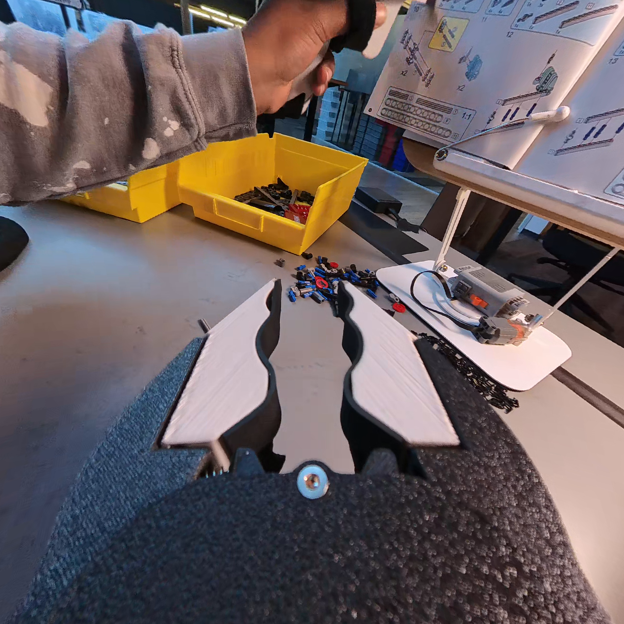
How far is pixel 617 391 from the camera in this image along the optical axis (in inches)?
11.57

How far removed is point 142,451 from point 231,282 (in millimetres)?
268

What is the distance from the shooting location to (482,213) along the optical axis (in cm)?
222.0

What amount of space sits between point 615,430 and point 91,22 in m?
3.257

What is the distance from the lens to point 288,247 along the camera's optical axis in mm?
383

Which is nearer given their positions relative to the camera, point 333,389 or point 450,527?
point 450,527

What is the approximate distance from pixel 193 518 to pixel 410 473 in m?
0.047

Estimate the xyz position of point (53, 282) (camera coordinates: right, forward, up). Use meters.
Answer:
(-0.254, 0.261, 0.028)

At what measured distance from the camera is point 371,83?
174.00 inches

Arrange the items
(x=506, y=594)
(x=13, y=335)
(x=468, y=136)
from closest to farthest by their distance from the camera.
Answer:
(x=506, y=594)
(x=13, y=335)
(x=468, y=136)

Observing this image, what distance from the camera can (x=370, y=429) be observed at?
0.068 m

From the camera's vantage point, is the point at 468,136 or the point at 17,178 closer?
the point at 17,178

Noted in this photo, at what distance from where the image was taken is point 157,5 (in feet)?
14.547

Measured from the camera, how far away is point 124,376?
20.2 cm

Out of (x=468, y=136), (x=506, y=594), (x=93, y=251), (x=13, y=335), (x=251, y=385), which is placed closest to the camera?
(x=506, y=594)

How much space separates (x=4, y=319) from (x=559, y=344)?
1.902 feet

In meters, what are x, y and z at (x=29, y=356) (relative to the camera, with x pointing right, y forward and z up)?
(-0.212, 0.200, -0.033)

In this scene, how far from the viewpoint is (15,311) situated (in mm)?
228

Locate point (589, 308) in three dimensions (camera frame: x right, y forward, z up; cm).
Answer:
(166.2, 159.9, 2.1)

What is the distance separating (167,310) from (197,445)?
0.233 metres

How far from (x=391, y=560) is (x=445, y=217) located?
2544 mm

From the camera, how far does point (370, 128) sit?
4862mm
